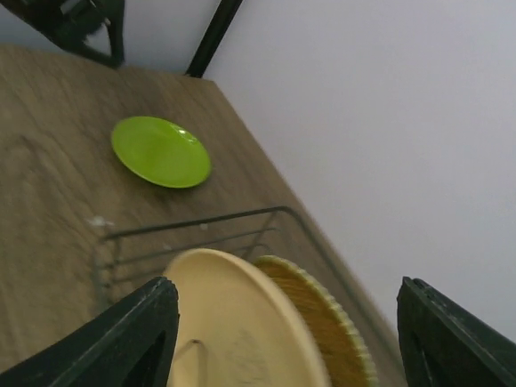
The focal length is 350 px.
How broad is the plate near (161, 151)? Answer in inches. 6.0 inches
